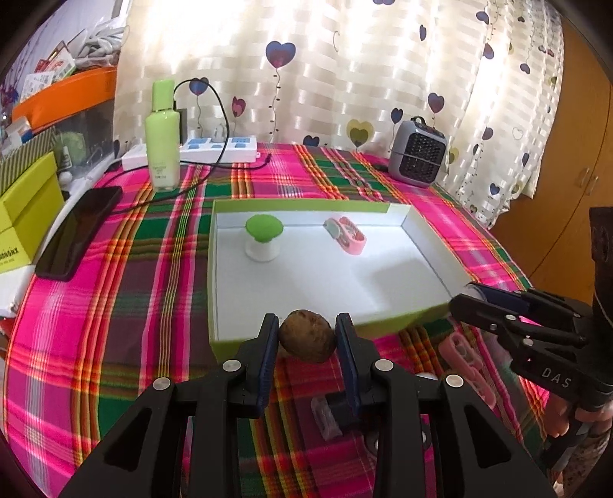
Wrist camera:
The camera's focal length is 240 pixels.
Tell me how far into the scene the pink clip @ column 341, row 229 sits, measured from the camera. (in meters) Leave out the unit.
0.25

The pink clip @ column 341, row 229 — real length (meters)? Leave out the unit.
0.05

